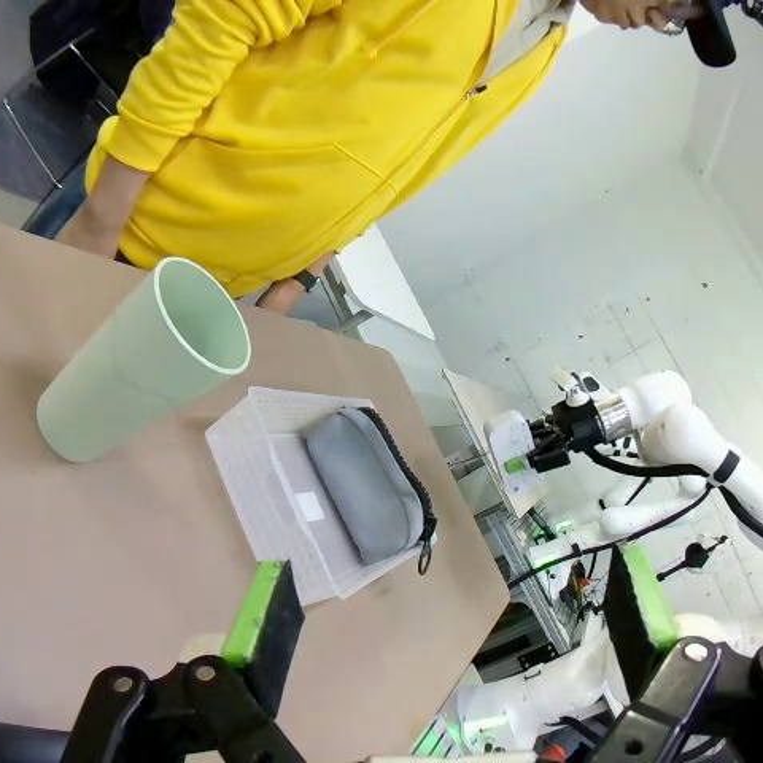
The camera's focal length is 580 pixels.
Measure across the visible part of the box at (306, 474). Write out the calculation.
Real size ≈ 22.1 cm
Edge pixels: (279, 392), (346, 596)
Size in the image = √((346 − 279)² + (596 − 392)²) = 215 px
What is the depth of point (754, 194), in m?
2.48
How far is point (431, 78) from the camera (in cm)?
60.8
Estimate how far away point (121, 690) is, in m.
0.08
